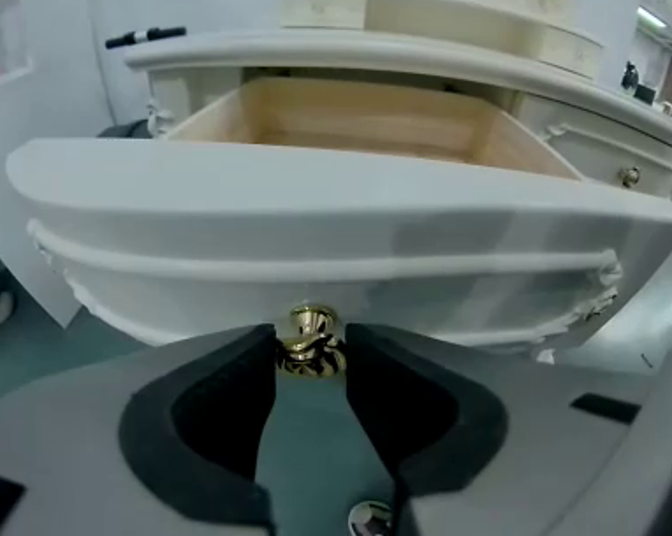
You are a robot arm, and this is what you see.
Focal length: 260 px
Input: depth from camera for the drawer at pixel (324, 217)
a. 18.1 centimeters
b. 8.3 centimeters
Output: b.
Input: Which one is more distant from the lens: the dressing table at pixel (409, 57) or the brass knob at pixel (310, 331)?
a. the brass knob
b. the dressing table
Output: b.
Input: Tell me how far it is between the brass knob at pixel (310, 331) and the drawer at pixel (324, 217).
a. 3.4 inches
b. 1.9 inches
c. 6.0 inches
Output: b.
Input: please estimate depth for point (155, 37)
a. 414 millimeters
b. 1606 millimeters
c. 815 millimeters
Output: a.
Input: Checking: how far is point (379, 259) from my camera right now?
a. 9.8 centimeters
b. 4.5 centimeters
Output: a.
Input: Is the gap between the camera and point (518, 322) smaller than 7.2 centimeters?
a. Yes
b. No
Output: b.
